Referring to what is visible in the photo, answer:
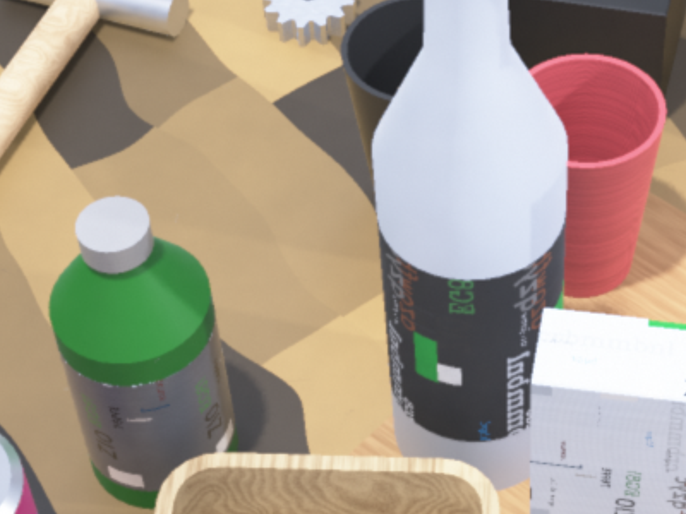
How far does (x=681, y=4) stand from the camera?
41.29 inches

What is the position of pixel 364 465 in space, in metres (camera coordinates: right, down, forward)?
(0.009, 0.087, 0.834)

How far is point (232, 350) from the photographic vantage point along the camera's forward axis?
3.135 ft

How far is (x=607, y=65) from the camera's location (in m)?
0.918

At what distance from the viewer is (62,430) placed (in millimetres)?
931

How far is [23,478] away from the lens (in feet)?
2.531

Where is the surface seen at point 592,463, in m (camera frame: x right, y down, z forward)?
(0.093, 0.077, 0.740)

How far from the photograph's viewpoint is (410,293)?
0.800 metres

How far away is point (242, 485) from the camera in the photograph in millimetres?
848

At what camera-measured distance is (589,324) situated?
0.724 meters

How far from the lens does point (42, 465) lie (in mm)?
919
